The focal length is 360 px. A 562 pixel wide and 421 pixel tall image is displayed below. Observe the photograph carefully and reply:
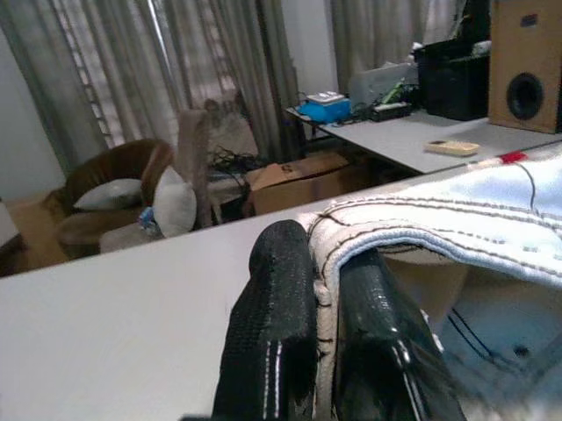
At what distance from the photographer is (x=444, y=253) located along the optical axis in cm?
7.6

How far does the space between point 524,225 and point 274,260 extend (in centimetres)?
8.0

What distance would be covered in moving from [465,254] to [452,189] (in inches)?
1.88

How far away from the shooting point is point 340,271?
0.069m

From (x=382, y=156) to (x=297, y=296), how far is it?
0.979 m

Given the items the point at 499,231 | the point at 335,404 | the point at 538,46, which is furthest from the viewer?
the point at 538,46

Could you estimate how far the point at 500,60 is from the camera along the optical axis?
937 millimetres

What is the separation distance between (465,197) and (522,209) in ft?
0.064

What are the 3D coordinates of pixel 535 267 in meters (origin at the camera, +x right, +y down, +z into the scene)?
(0.059, 0.013, 0.084)

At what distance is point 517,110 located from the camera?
918mm

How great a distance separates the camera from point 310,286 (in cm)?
6.6

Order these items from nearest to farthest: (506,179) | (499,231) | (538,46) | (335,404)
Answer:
(335,404) → (499,231) → (506,179) → (538,46)

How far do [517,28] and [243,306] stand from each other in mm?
1102

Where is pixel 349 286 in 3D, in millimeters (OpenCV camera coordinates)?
(12, 14, 64)

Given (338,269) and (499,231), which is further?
(499,231)

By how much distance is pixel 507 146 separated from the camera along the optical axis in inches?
33.28

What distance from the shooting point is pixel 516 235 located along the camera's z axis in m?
0.097

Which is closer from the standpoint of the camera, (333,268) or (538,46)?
(333,268)

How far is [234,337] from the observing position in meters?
0.062

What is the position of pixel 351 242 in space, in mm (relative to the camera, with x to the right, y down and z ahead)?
(13, 6, 71)

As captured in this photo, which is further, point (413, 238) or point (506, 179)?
point (506, 179)

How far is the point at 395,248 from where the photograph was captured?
7.7 cm
